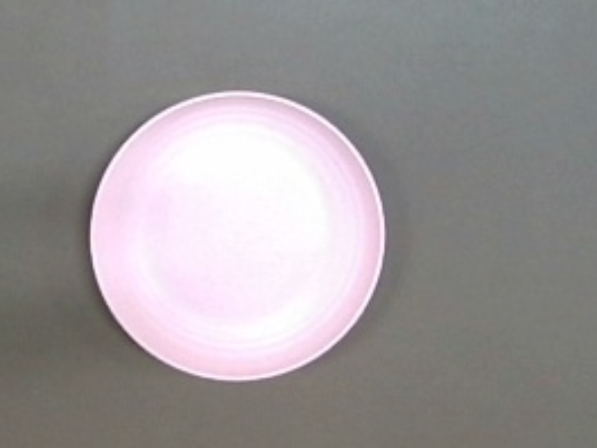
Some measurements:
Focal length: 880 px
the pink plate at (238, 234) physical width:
197 millimeters.
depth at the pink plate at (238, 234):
602 millimeters.
